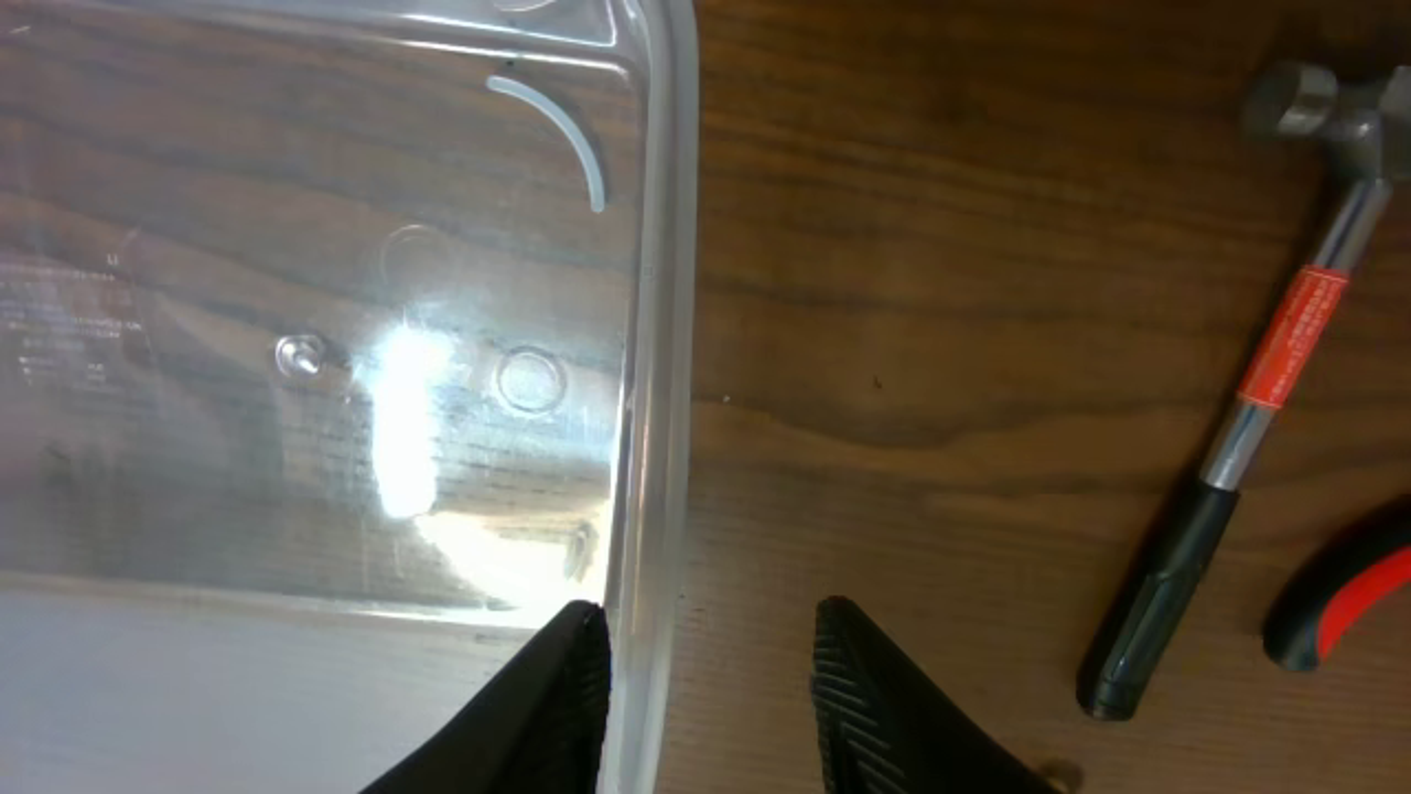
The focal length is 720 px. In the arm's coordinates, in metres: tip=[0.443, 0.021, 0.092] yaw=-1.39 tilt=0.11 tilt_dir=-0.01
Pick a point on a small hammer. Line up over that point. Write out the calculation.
Small hammer: pixel (1301, 106)
Going straight down, the gripper lands at: (692, 404)
Offset right in the picture ≈ 0.133 m
Offset up in the picture ≈ 0.074 m
Picture right, in the arm's axes = (cos(yaw), sin(yaw)) = (cos(-1.39), sin(-1.39)) = (0.180, -0.984)
Picture up, in the arm's axes = (-sin(yaw), cos(yaw)) = (0.984, 0.180)
Move = offset right × picture right + offset up × picture up = 0.133 × (0.180, -0.984) + 0.074 × (0.984, 0.180) = (0.097, -0.118) m
New position = tip + move = (0.443, 0.021) + (0.097, -0.118) = (0.540, -0.097) m
Length of the move = √(0.097² + (-0.118)²) = 0.153 m
Lined up before moving (within 0.02 m)? 0.153 ≥ 0.02, so no
